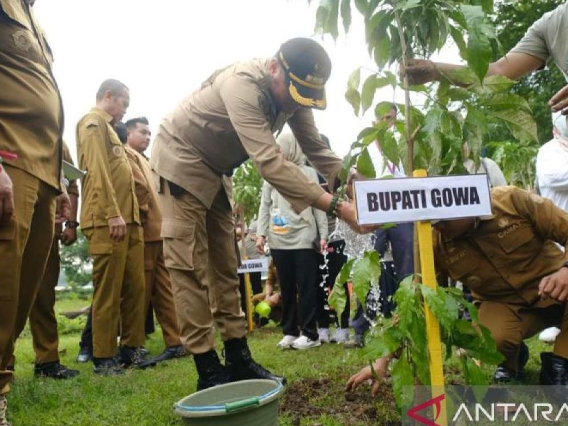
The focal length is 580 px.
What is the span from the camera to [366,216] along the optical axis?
5.88ft

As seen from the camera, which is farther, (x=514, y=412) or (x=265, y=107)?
(x=265, y=107)

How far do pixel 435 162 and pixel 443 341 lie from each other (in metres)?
0.64

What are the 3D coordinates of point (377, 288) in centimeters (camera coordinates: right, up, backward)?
(34, -28, -210)

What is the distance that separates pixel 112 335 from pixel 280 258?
1.60 m

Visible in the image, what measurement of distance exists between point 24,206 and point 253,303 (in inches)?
215

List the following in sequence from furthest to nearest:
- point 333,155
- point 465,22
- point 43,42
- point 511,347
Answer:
point 333,155 → point 511,347 → point 43,42 → point 465,22

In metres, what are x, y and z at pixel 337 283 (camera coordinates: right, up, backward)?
(0.20, -0.27, -2.18)

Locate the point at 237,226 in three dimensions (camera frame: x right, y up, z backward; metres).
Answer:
(-0.76, -0.23, -9.53)

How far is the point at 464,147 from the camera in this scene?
243 centimetres

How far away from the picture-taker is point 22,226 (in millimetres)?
1979

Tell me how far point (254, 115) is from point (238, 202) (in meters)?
7.22

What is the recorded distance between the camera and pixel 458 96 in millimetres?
2062

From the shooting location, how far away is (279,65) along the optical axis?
9.90 ft

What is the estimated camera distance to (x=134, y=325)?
15.5 ft

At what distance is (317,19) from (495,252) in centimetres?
146

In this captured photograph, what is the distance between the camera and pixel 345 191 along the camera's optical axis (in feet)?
9.05

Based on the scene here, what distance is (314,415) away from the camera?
101 inches

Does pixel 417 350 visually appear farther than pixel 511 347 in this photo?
No

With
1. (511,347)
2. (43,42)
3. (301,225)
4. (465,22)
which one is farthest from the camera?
(301,225)

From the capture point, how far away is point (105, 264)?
4341 mm

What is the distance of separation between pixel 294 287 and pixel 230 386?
2.93 m

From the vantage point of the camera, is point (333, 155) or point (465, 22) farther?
point (333, 155)
